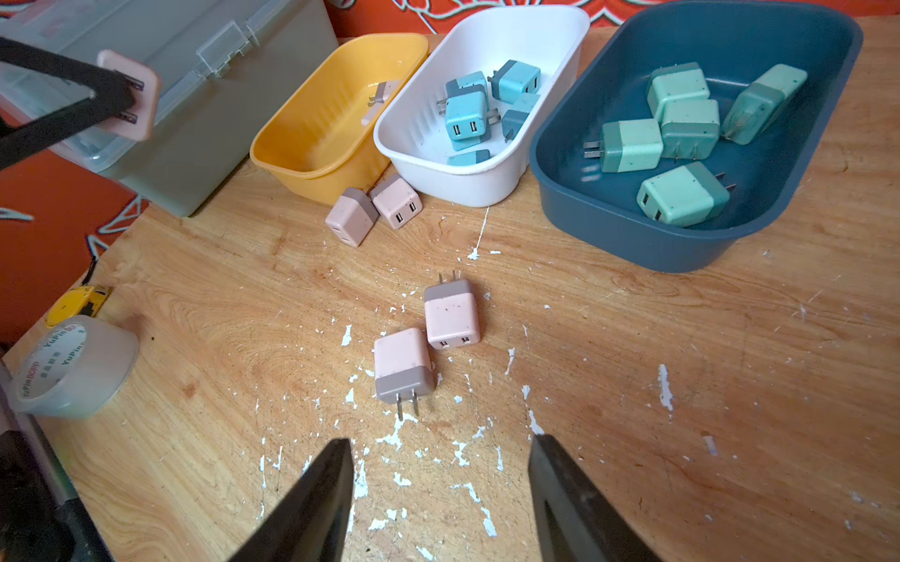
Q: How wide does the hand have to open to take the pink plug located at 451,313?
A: Somewhere near 4.2 cm.
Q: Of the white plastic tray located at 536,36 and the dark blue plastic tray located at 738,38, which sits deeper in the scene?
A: the white plastic tray
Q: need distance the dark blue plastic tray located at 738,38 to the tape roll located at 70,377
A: I'd say 70.5 cm.
